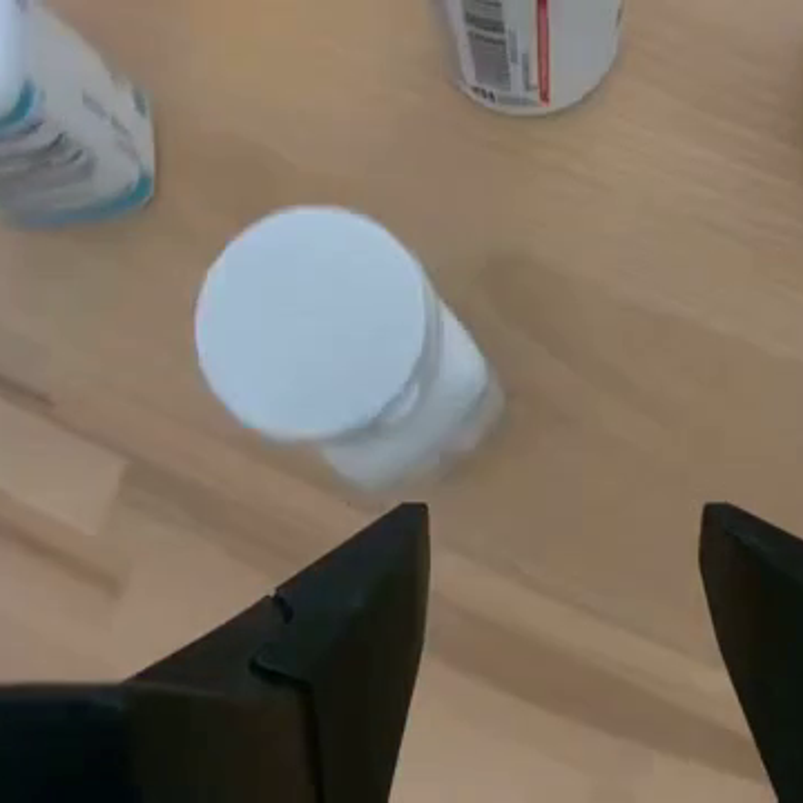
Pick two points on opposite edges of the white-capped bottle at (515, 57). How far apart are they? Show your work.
True span ≈ 4.3 cm
Edges: (451, 57), (614, 57)
Apparent span = 614 − 451 = 163 px
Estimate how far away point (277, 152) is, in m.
0.21
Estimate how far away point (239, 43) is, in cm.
21.7
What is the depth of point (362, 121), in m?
0.21
